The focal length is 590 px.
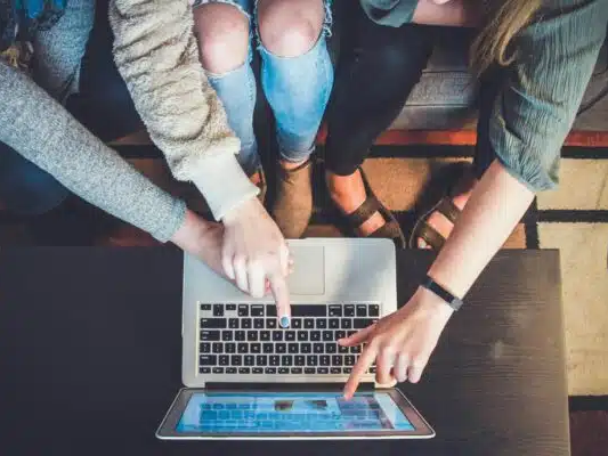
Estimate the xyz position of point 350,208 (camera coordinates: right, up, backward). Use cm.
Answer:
(10, 4, -126)

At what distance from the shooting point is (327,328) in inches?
31.9

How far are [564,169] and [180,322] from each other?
0.98 metres

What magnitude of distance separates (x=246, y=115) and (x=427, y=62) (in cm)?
34

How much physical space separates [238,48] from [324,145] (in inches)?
19.5

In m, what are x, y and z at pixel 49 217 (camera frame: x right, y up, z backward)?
(-0.55, 0.02, -1.26)

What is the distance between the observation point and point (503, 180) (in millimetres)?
783

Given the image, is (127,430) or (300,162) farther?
(300,162)

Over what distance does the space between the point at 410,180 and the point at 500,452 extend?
694 mm

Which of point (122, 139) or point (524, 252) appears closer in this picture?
point (524, 252)

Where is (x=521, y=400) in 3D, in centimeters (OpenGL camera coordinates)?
(29, -23, -80)

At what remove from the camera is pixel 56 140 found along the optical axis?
0.74 m

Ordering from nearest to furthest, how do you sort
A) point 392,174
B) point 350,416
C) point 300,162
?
1. point 350,416
2. point 300,162
3. point 392,174

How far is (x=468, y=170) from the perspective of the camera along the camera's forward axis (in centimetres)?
132

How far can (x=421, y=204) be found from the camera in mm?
1342

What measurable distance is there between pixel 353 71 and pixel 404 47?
0.09 meters

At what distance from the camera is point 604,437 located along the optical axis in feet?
4.21

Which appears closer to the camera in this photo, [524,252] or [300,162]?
[524,252]

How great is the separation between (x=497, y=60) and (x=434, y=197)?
0.48m

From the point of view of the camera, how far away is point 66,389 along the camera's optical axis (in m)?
0.79

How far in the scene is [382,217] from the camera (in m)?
1.27

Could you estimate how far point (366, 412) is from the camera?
2.39 feet

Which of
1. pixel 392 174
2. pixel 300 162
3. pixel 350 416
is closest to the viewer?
pixel 350 416
